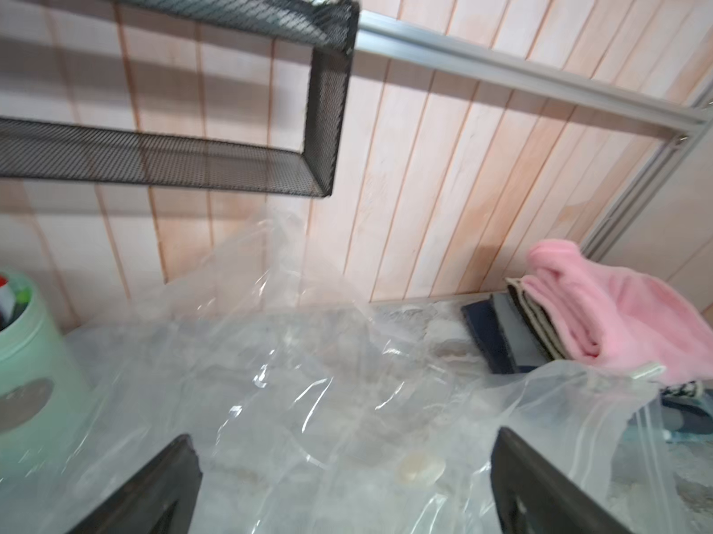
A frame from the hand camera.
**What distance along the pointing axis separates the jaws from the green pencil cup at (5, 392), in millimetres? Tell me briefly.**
Approximately 108mm.

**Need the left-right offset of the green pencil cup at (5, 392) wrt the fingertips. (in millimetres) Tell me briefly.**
For the green pencil cup at (5, 392): 270mm left.

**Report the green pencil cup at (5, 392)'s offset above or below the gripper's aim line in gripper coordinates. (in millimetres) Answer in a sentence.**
Move the gripper 99mm down.

